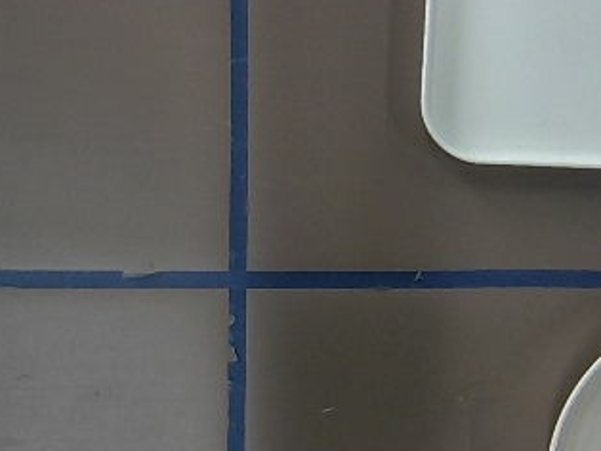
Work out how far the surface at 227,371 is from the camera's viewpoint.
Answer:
49.2 centimeters, roughly.
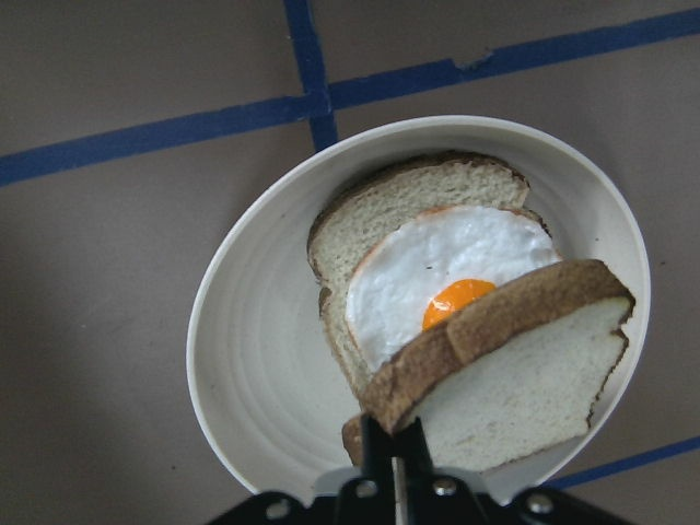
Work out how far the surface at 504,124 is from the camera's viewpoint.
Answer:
17.9 centimeters, roughly.
